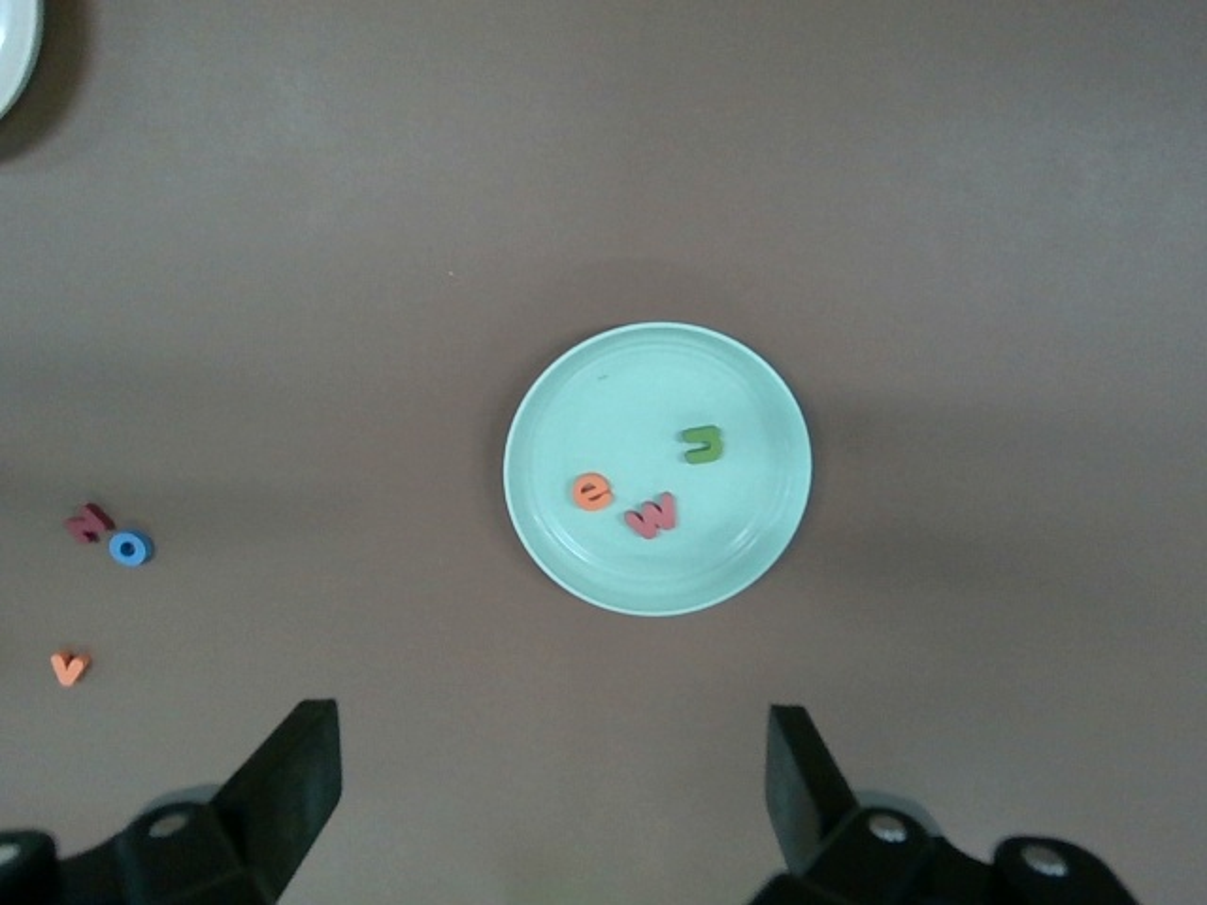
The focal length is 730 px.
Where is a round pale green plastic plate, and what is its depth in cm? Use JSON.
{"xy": [610, 410], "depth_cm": 48.1}
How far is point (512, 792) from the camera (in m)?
0.567
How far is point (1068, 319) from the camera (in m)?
0.468
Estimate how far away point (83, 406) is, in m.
0.485
